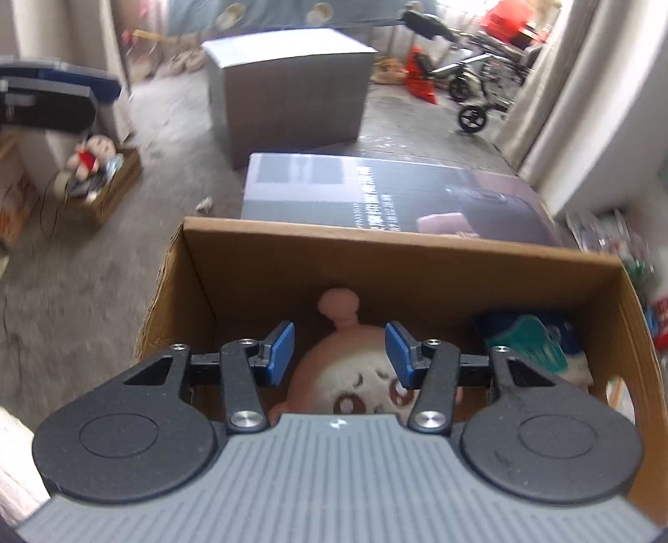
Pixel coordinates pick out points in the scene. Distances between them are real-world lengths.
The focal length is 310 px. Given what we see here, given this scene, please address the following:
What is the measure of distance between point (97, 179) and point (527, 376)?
1290mm

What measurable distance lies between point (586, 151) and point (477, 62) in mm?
751

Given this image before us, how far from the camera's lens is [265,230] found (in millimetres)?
190

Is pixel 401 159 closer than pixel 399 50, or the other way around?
pixel 401 159

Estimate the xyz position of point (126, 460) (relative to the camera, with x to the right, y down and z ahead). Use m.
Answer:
(-0.041, 0.039, 0.040)

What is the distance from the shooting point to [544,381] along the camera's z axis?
6.9 centimetres

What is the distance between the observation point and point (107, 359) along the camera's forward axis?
642mm

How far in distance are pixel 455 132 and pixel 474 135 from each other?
0.124 m

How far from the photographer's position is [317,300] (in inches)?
9.62

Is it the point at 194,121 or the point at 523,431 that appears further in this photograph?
the point at 194,121

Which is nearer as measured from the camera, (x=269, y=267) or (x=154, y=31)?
(x=269, y=267)

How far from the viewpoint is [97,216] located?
2.819 ft

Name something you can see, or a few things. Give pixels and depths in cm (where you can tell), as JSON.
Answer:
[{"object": "brown cardboard box", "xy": [376, 251], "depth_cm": 20.6}, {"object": "grey box", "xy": [288, 88], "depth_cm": 95.3}, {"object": "pink plush doll", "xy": [355, 372]}, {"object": "teal tissue pack", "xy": [530, 338], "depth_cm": 25.5}]

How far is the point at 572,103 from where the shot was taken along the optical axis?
3.064ft

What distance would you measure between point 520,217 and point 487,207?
0.075 meters

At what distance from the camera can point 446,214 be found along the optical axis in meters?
0.481

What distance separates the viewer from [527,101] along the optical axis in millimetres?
1166

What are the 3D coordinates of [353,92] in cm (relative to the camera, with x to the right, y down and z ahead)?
(6.2, -62.7, 109.0)
